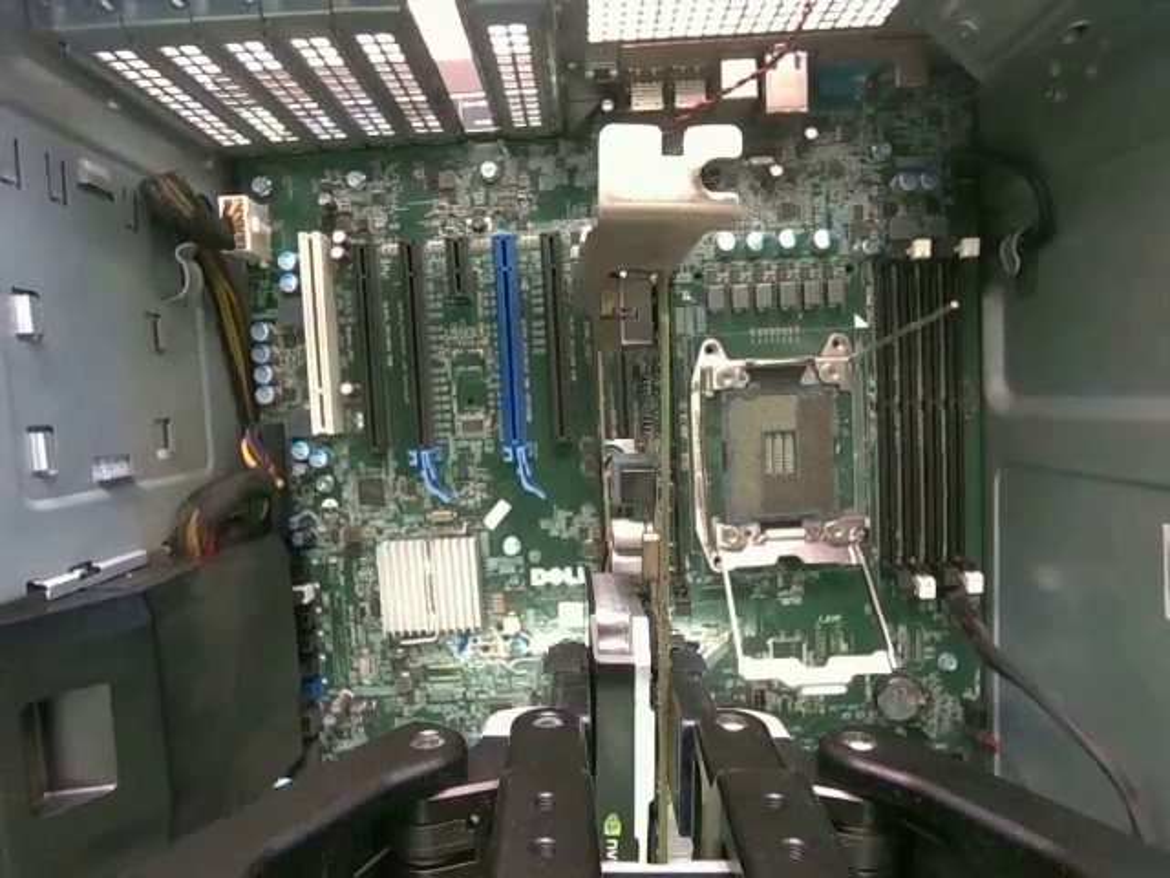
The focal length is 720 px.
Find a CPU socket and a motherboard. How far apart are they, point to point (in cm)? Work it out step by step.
CPU socket: at (777, 441), depth ≈ 31.8 cm
Motherboard: at (459, 460), depth ≈ 32.0 cm
Difference in the image plane ≈ 14.1 cm
Depth difference = 32.0 − 31.8 = 0.2 cm
Distance = √(difference in the image plane² + depth difference²) = √(14.1² + 0.2²) = 14.1 cm
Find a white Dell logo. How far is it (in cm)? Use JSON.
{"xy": [558, 582], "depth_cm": 32.3}
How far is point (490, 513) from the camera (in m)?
0.322
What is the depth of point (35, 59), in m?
0.208
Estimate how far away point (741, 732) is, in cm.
10.8
